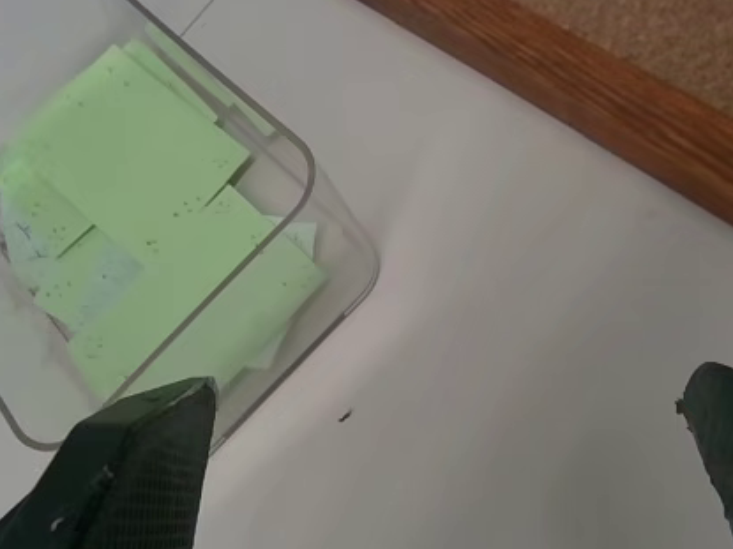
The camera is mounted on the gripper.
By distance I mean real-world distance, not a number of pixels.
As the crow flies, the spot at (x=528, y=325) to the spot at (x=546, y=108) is 6.9 cm.
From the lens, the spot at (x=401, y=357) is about 20.1 cm away.
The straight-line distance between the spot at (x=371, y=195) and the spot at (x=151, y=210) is 7.3 cm.
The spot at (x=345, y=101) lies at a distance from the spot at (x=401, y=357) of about 9.3 cm.
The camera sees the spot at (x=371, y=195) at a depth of 22.6 cm.
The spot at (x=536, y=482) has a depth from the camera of 17.2 cm.
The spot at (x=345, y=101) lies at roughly 24.1 cm from the camera.
